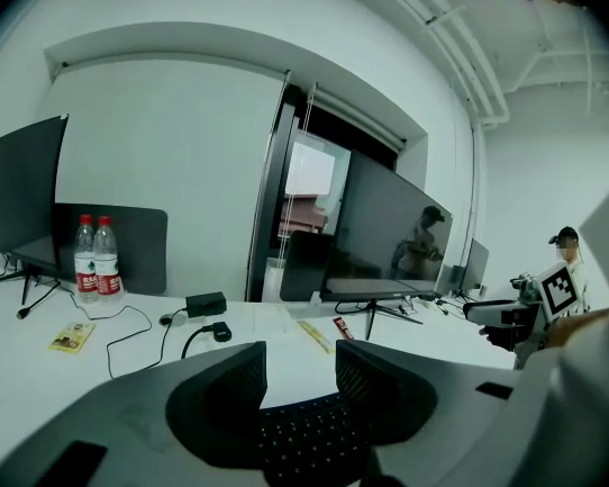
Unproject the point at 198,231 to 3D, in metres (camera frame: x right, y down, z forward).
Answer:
(-0.398, -0.053, 0.576)

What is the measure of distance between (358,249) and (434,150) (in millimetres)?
1031

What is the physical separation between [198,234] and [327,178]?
2.438ft

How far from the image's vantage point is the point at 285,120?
72.6cm

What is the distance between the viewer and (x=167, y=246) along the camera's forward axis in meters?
0.53

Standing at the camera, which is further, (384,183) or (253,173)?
(253,173)

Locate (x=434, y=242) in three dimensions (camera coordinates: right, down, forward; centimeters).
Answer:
(49.1, -1.3, 56.1)

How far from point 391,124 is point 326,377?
1.24m

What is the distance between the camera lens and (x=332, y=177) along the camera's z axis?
38.47 inches

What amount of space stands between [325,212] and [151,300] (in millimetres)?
910

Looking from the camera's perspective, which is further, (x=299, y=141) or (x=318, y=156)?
(x=318, y=156)

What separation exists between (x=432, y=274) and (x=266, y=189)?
2.607 feet

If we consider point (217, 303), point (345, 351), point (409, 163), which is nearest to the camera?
point (345, 351)

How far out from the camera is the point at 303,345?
1.123 ft

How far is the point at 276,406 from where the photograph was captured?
16.6 cm

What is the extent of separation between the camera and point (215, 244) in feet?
2.00

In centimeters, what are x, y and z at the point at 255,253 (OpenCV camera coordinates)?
(-22.2, 4.4, 75.3)

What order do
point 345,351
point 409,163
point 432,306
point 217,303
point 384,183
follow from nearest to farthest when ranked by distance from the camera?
point 345,351, point 217,303, point 384,183, point 432,306, point 409,163

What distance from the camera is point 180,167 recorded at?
514 millimetres

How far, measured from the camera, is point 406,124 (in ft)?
2.68

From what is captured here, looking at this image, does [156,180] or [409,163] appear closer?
[156,180]

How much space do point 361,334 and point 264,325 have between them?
26.8 cm

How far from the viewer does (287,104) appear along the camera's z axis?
71.3cm
